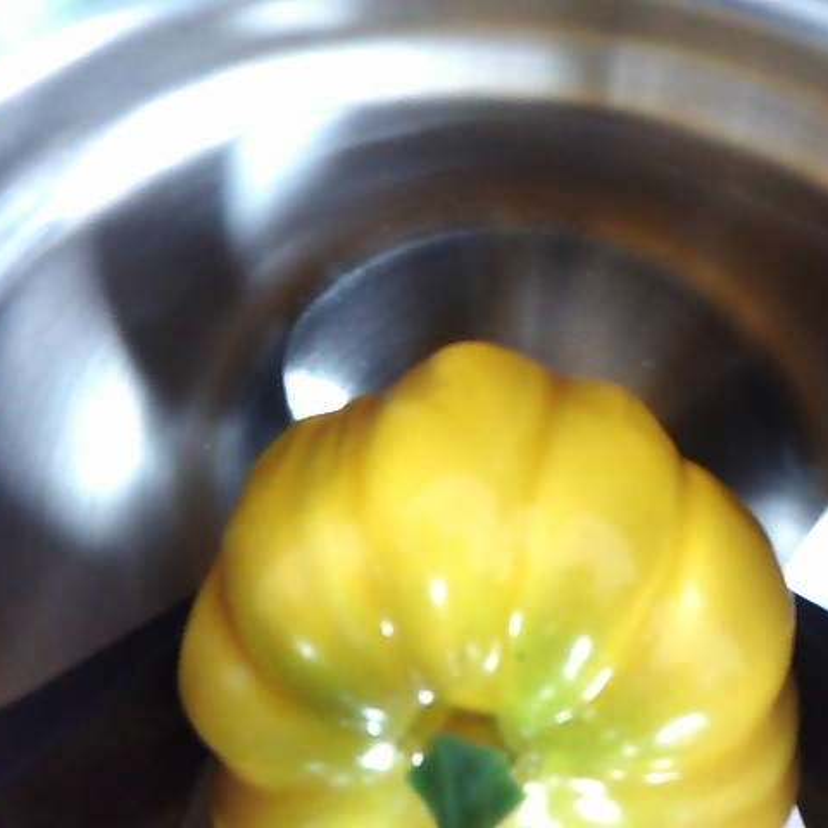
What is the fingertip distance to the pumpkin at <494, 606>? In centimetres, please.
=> 5.0 cm
